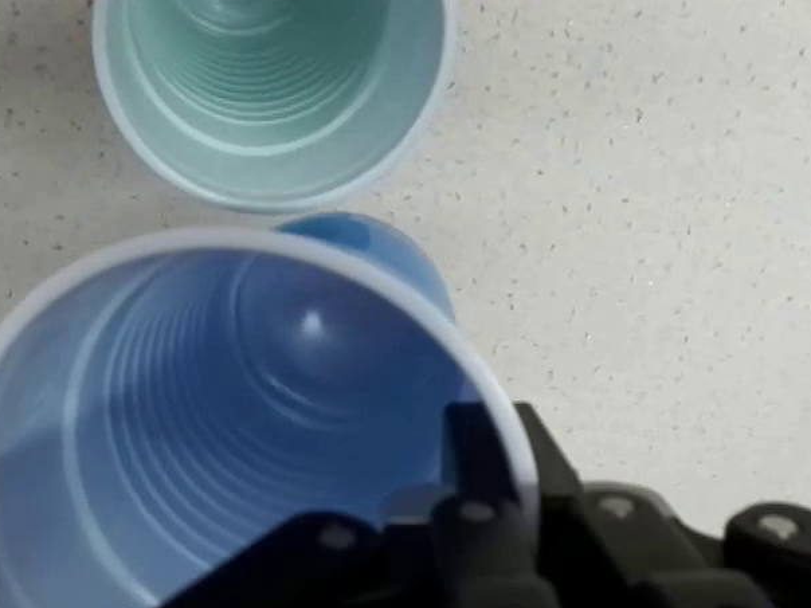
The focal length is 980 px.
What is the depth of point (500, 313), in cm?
45.3
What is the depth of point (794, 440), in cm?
52.0
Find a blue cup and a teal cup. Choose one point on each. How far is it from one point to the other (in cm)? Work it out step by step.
Blue cup: pixel (212, 385), depth ≈ 23.7 cm
Teal cup: pixel (271, 30), depth ≈ 35.3 cm
Difference across the image ≈ 12.7 cm
Depth difference = 35.3 - 23.7 = 11.6 cm
Straight-line distance = √(difference across the image² + depth difference²) = √(12.7² + 11.6²) = 17.2 cm
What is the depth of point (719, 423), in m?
0.506
